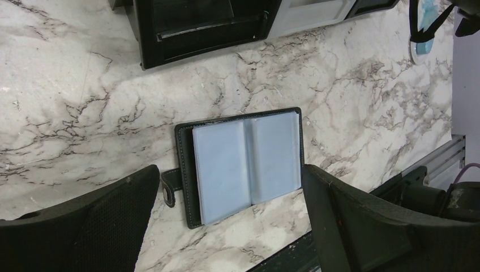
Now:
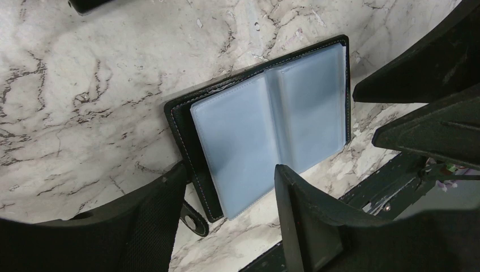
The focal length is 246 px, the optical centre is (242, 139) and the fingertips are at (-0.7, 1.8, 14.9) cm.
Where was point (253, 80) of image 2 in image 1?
[235, 122]
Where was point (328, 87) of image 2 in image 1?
[286, 138]
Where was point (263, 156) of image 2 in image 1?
[237, 179]
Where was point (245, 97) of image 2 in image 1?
[229, 132]
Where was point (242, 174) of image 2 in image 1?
[220, 189]
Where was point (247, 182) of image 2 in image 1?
[223, 195]
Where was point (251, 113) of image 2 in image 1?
[231, 143]
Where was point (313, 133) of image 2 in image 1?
[276, 170]
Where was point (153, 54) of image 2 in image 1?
[172, 99]
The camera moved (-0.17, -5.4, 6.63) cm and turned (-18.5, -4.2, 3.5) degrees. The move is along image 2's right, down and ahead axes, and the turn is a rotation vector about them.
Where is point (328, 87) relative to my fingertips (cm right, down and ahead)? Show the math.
Match in image 1: (286, 138)
Lens distortion: small
Corrected for the turn = (286, 138) rotated by (18.5, 4.2, -3.5) degrees = (305, 51)
Parallax in y = 51 − 87 = -36 px
Pixels from centre = 51 − 139 = -88 px
Depth = (focal length × move down − pixels from centre × move ahead) / parallax = (246 × (-5.4) − (-88) × 6.63) / (-36) = (-1328.4 − (-583.44)) / (-36) = -744.96 / (-36) = 20.7 cm
Right of the camera = (x − centre x) × depth / focal length = (328 − 242) × 20.7 / 246 = 7.2 cm
Down from the camera = (y − centre y) × depth / focal length = (87 − 139) × 20.7 / 246 = -4.4 cm
From the fingertips = (right, down, depth) − fingertips = (7.2, -4.4, 20.7) − (-0.7, 1.8, 14.9) = (7.9, -6.2, 5.8) cm
Is that point where the fingertips would close? no
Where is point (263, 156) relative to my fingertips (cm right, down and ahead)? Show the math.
Match in image 1: (237, 179)
Lens distortion: small
Corrected for the turn = (237, 179) rotated by (18.5, 4.2, -3.5) degrees = (255, 99)
Parallax in y = 99 − 156 = -57 px
Pixels from centre = 99 − 139 = -40 px
Depth = (focal length × move down − pixels from centre × move ahead) / parallax = (246 × (-5.4) − (-40) × 6.63) / (-57) = (-1328.4 − (-265.2)) / (-57) = -1063.2 / (-57) = 18.7 cm
Right of the camera = (x − centre x) × depth / focal length = (263 − 242) × 18.7 / 246 = 1.6 cm
Down from the camera = (y − centre y) × depth / focal length = (156 − 139) × 18.7 / 246 = 1.3 cm
From the fingertips = (right, down, depth) − fingertips = (1.6, 1.3, 18.7) − (-0.7, 1.8, 14.9) = (2.3, -0.5, 3.8) cm
Is that point where the fingertips would close? no
